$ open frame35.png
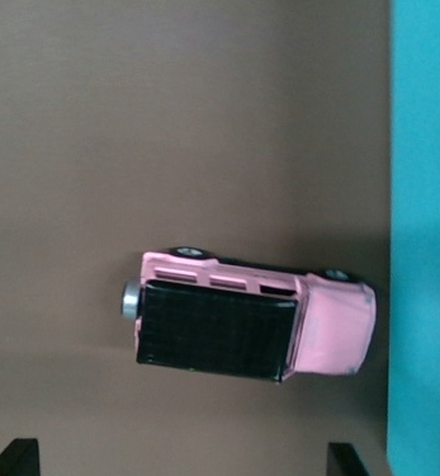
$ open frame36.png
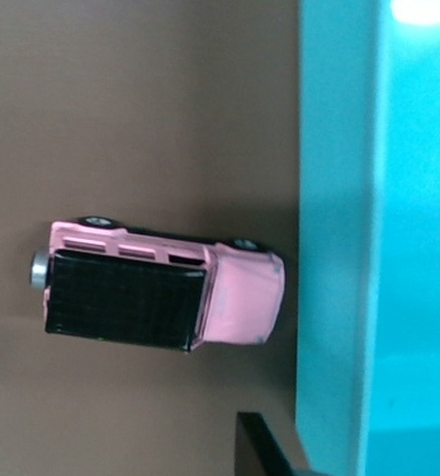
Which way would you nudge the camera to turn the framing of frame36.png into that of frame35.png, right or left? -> left
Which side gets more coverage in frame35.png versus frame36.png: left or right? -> left
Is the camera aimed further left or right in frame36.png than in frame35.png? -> right
